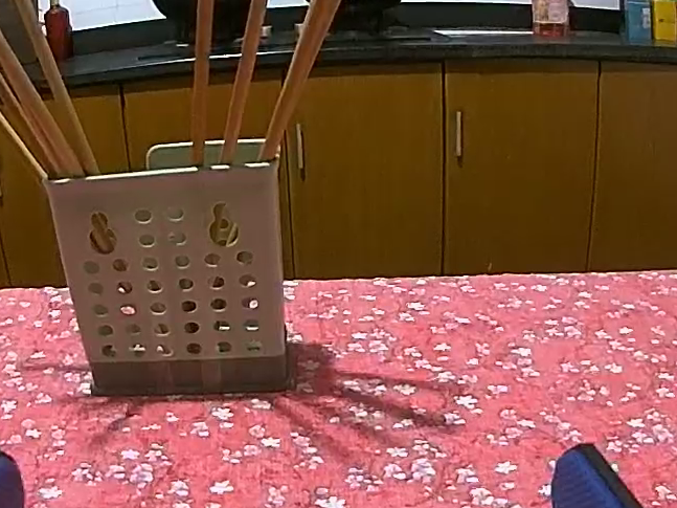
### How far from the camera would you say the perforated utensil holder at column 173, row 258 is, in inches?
14.1 in

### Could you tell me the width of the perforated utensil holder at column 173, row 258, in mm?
126 mm

